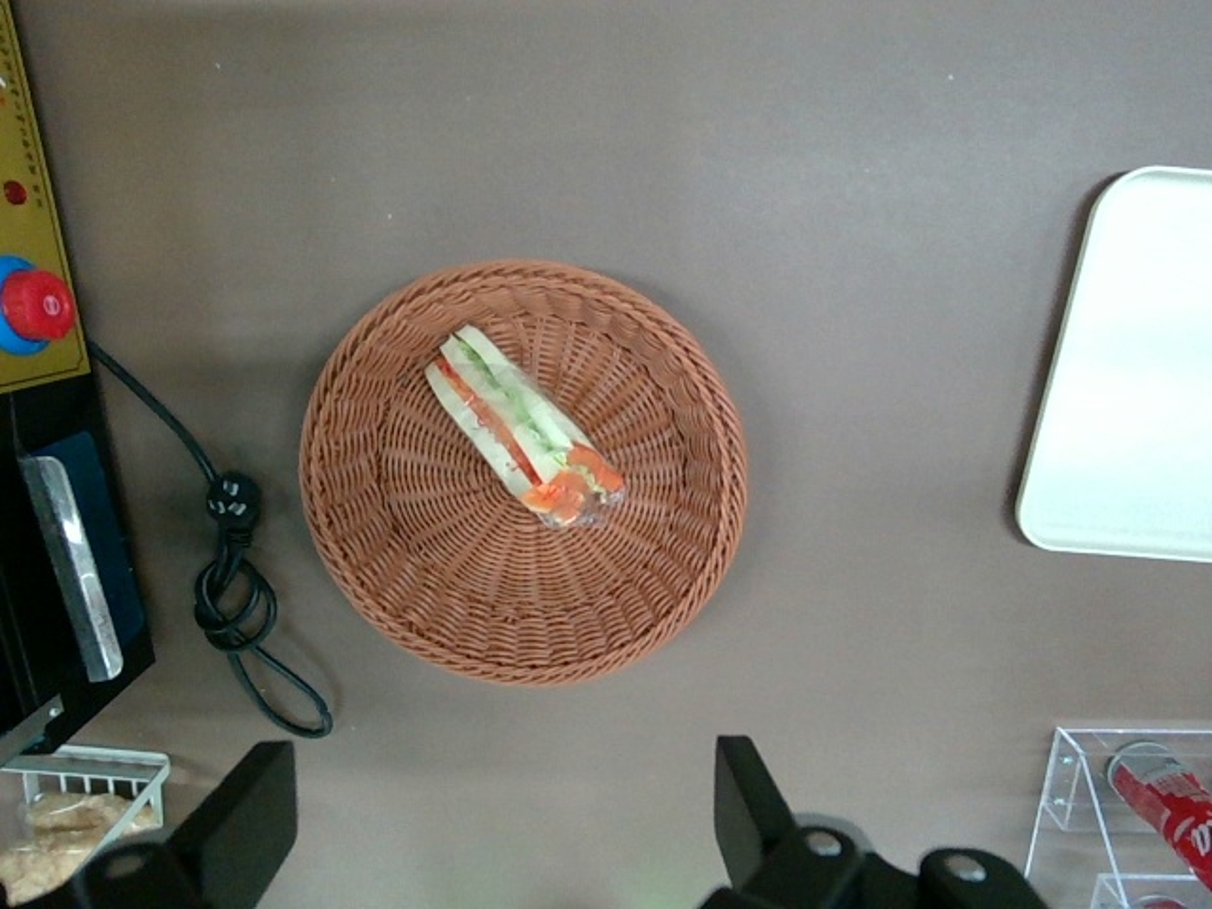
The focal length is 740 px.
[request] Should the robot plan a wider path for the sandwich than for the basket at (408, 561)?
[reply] no
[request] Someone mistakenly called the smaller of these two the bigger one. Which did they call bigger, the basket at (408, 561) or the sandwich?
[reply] the sandwich
